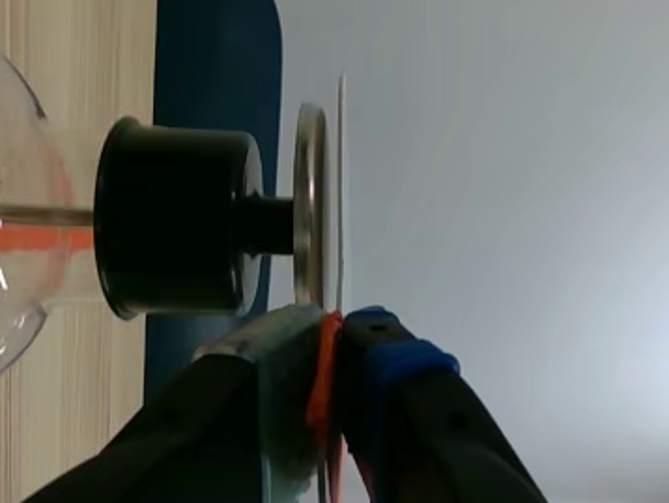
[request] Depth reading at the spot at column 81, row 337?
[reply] around 42.8 centimetres
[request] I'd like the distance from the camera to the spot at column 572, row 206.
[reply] around 131.9 centimetres
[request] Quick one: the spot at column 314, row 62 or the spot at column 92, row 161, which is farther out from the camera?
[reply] the spot at column 314, row 62
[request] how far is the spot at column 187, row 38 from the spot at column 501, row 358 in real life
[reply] around 132.7 centimetres
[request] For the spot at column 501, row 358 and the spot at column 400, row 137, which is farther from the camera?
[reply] the spot at column 501, row 358
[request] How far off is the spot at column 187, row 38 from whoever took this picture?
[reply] around 61.4 centimetres
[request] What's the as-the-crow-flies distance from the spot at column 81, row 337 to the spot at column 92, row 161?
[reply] around 32.1 centimetres
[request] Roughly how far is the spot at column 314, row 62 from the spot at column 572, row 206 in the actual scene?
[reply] around 53.9 centimetres
